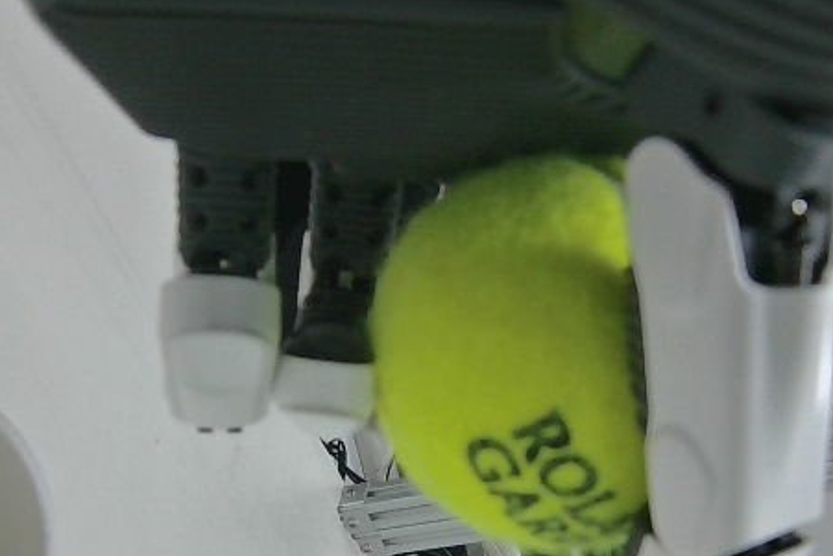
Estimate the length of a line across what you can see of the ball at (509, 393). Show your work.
Physical size ≈ 4.8 cm
Opposite edges: (492, 169), (521, 548)
Size in pixels = √((521 - 492)² + (548 - 169)²) = 380 px
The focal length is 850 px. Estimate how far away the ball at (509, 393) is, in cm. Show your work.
Distance from the camera = focal length × physical size / size in pixels = 850 × 4.8 / 380 = 10.7 cm
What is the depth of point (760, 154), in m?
0.068
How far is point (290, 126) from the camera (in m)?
0.094
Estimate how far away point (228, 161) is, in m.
0.113
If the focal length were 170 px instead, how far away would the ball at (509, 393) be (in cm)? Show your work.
Distance from the camera = focal length × physical size / size in pixels = 170 × 4.8 / 380 = 2.1 cm
